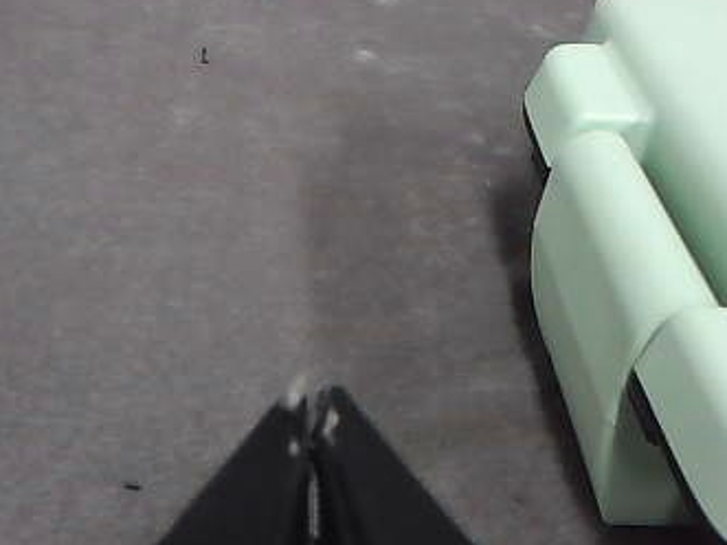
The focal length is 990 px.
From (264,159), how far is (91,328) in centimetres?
11.2

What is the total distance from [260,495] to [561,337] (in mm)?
203

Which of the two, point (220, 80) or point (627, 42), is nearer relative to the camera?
point (627, 42)

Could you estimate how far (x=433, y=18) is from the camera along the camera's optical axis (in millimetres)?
506

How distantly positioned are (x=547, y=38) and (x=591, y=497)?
288mm

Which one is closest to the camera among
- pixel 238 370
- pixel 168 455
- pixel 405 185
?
pixel 168 455

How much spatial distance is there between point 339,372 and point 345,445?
0.643ft

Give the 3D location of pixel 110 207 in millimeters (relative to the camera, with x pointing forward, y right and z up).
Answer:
(350, -90, 23)

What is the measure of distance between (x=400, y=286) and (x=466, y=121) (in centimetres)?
11.9

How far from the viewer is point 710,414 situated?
0.647 feet

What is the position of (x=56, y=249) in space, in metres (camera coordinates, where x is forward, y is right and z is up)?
(0.330, -0.103, 0.008)

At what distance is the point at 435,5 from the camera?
519 millimetres

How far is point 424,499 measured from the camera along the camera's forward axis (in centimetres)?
9.4

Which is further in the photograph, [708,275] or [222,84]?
[222,84]

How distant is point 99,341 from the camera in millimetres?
299

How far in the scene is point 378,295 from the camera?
33.0 cm

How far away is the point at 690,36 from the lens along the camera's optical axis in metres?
0.300

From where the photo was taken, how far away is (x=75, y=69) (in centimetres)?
42.6

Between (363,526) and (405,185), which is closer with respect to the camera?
(363,526)

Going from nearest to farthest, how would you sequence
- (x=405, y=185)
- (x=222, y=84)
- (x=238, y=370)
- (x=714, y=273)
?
(x=714, y=273), (x=238, y=370), (x=405, y=185), (x=222, y=84)

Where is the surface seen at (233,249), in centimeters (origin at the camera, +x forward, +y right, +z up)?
(34.0, -4.4, 0.8)

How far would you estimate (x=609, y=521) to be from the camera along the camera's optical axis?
0.868 feet

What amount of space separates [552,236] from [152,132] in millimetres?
178
